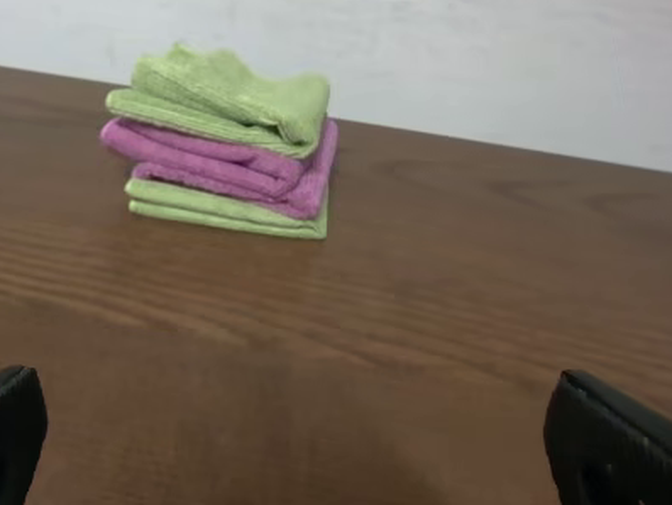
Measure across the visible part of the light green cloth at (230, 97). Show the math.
Physical span ≈ 14.3 cm
Edges: (135, 75), (324, 119)
Apparent span = √((324 - 135)² + (119 - 75)²) = 194 px
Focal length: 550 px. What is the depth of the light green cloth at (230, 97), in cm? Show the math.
Depth = focal length · physical span / apparent span = 550 · 14.3 / 194 = 40.5 cm
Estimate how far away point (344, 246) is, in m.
0.420
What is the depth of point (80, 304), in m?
0.338
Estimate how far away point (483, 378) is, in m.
0.325
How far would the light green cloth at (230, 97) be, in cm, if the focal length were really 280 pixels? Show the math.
Depth = focal length · physical span / apparent span = 280 · 14.3 / 194 = 20.6 cm
